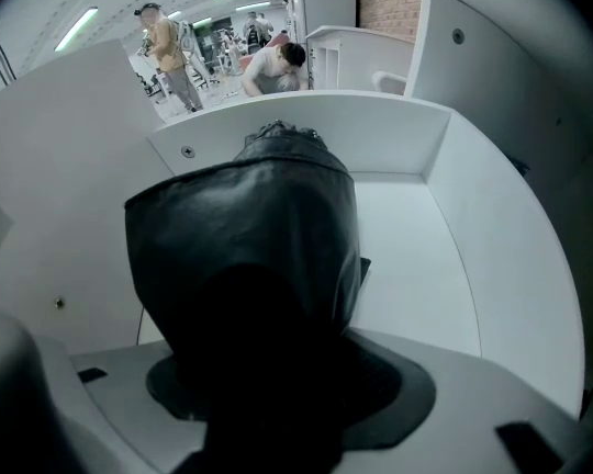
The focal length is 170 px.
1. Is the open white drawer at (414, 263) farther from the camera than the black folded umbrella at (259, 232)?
yep
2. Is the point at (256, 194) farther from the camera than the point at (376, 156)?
nope
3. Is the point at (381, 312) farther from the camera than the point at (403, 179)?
nope
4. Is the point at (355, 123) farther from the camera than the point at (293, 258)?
yep
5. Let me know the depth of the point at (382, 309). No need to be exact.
4 inches
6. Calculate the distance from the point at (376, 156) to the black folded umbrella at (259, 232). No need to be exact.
6 inches
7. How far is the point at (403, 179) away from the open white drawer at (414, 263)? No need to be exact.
4 inches
